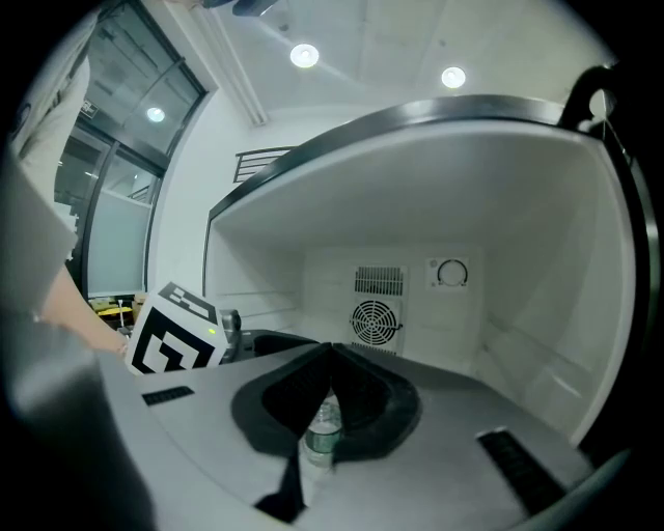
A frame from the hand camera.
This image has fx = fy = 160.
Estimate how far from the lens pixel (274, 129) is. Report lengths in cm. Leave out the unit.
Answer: 282.7
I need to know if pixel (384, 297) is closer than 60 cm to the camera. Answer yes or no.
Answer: Yes
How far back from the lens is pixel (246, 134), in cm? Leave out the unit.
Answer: 279.8
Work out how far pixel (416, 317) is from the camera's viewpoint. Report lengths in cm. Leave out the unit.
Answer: 23.0
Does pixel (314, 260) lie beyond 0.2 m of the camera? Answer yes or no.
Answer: Yes
